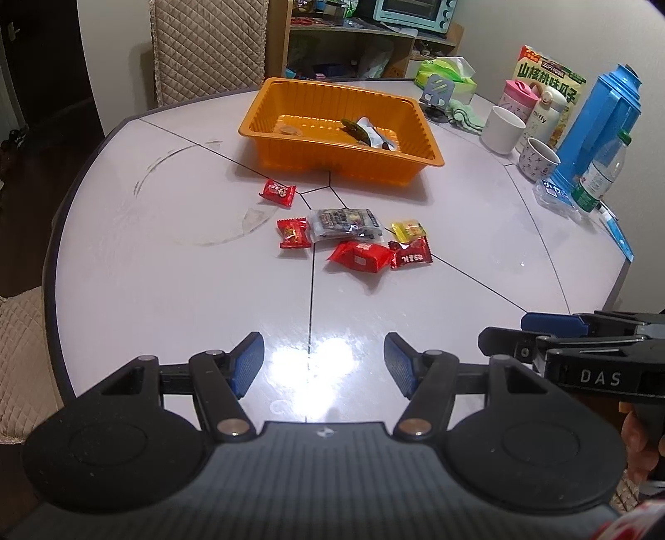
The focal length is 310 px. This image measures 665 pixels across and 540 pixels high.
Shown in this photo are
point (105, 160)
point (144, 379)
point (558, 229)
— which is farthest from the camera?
point (558, 229)

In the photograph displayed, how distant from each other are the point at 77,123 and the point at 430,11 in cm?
261.0

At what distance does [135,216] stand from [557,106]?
2.702 ft

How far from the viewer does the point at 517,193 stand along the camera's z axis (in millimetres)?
502

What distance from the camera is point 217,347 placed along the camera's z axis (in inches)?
10.79

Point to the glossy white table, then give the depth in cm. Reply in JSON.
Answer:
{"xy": [166, 290], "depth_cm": 29.8}

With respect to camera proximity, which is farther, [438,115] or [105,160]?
[438,115]

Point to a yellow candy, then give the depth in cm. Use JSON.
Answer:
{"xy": [409, 230], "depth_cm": 37.7}

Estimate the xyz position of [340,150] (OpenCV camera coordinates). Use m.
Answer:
(0.020, -0.147, 0.390)

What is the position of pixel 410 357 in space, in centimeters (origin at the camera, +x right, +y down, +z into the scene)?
(3.1, 3.5, 10.8)

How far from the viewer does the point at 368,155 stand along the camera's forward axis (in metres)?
0.39

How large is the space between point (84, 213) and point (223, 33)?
93.3 centimetres

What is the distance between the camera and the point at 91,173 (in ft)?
1.27

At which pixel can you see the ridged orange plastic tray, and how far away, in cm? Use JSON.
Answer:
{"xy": [265, 125], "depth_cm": 44.4}

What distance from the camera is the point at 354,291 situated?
0.33 meters

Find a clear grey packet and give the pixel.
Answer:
(347,224)

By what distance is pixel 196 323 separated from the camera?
0.28m

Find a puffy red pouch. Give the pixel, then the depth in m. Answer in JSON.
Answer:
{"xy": [359, 256], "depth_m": 0.323}

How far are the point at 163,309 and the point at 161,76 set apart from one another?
3.362ft

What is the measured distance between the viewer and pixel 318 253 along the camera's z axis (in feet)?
1.16

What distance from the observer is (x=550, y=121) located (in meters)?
0.51

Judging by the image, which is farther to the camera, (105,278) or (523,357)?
(105,278)
